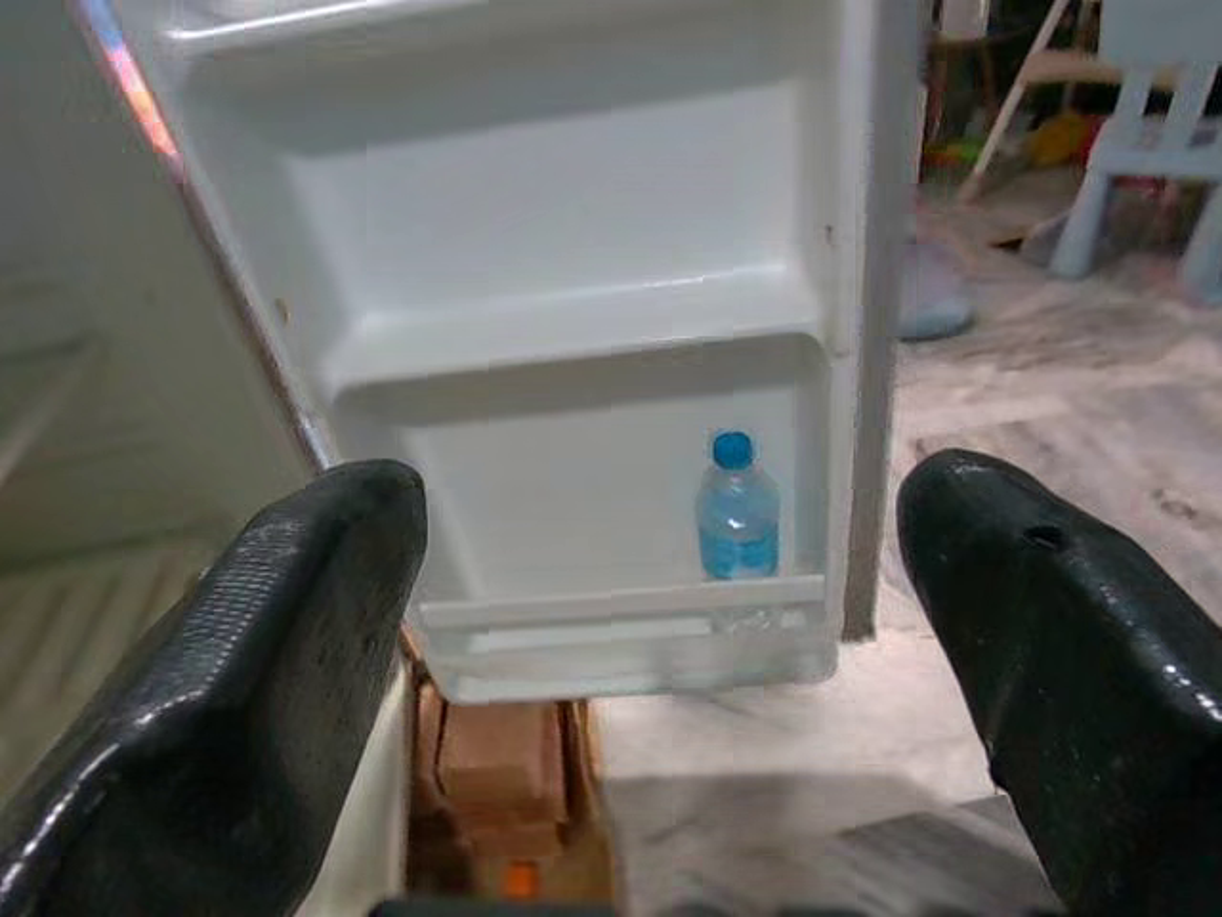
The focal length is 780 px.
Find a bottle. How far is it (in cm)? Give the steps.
Position in the image: (736, 509)
Endpoints: (695, 505), (779, 505)
Size in the image = 779 - 695 = 84 px
Actual size ≈ 6.1 cm
Distance = focal length × actual size / size in the image = 780 × 6.1 / 84 = 56.6 cm
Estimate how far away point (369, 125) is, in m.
0.435
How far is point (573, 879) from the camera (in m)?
0.859
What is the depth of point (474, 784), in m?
0.807
